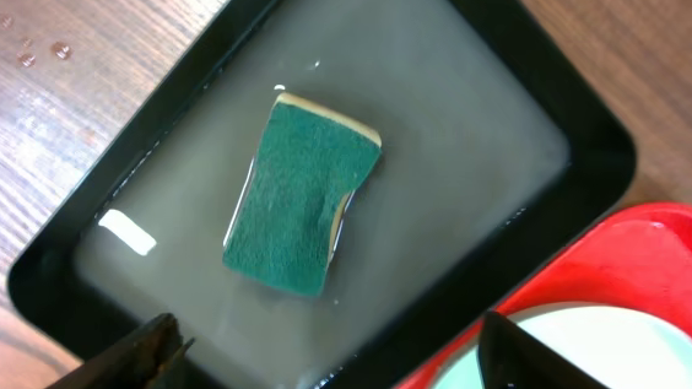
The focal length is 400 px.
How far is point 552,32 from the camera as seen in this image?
0.679ft

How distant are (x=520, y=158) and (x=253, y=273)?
6.11 inches

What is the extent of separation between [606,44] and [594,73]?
0.015 meters

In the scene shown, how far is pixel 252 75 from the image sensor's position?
0.667 ft

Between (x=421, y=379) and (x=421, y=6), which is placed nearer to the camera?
(x=421, y=6)

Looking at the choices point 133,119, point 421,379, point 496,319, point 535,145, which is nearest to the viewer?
point 496,319

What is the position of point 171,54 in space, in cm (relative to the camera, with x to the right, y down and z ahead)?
(-9.0, -7.2, 20.0)

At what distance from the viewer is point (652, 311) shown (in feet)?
0.819

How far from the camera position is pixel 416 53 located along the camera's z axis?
0.204 meters

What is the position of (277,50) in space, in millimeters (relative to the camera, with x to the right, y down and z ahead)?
(-35, -73, 201)

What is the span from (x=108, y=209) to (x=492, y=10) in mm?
223

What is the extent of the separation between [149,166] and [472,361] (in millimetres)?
224

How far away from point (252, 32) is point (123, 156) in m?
0.088

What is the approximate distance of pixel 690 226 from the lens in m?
0.227

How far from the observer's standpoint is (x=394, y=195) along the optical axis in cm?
22.4

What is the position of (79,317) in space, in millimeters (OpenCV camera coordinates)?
(-150, 69, 216)

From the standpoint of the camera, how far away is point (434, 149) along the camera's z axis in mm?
218

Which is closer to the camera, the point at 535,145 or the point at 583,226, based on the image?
the point at 583,226

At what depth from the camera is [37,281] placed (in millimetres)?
203

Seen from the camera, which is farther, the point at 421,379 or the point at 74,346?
the point at 421,379

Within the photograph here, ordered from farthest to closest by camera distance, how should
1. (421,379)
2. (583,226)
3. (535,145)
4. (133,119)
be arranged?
(421,379)
(535,145)
(583,226)
(133,119)

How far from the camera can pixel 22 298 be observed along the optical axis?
0.193 metres

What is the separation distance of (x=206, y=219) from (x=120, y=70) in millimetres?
90
